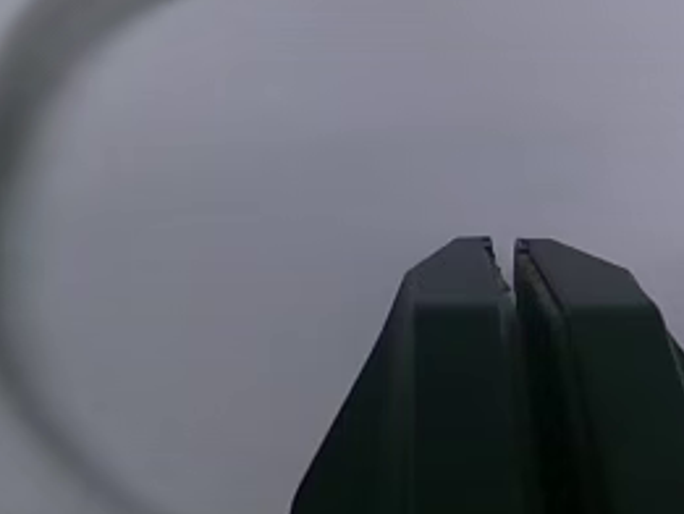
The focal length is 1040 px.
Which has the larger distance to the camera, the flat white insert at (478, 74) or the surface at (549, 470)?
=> That would be the flat white insert at (478, 74).
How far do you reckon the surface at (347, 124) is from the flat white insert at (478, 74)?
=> 0.016 metres or so.
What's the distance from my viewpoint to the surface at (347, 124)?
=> Roughly 0.101 metres from the viewpoint.
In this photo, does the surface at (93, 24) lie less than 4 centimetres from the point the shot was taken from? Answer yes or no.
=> no
